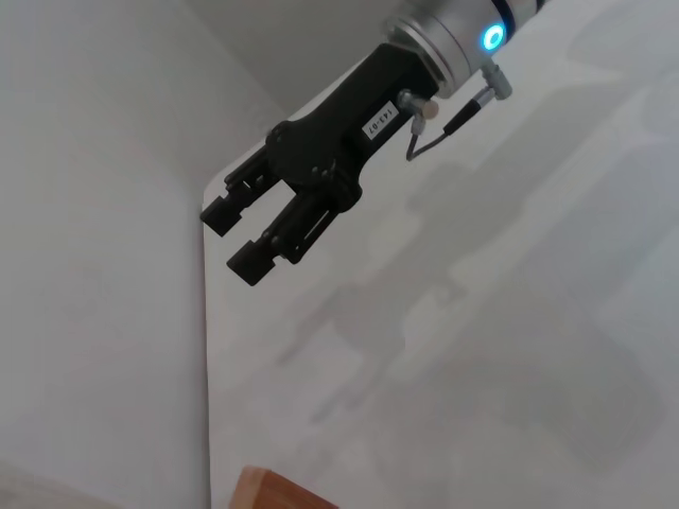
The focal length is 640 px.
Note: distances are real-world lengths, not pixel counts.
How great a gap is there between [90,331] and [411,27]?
31.4 centimetres

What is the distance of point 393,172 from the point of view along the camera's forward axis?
510 mm

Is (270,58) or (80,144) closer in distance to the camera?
(80,144)

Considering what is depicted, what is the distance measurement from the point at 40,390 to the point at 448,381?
0.25 metres

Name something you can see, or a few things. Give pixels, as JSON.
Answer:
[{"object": "wooden stand", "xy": [277, 492]}]

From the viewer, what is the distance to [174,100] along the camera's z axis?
0.75 m

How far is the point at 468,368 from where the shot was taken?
37.3cm

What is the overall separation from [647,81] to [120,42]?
21.03 inches

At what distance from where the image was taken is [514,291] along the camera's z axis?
0.38 metres

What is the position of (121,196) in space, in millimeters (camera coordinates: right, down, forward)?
(-187, -54, 578)

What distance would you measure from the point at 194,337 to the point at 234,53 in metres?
0.48

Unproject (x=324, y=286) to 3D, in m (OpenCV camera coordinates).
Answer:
(-0.006, 0.023, 0.493)

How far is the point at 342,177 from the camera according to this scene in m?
0.27

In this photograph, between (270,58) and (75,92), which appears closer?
(75,92)

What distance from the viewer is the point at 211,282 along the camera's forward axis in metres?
0.60

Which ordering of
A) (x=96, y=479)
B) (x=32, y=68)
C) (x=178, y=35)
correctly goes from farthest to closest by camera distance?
(x=178, y=35), (x=32, y=68), (x=96, y=479)

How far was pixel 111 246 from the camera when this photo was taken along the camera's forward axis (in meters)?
0.53

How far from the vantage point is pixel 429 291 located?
16.61 inches
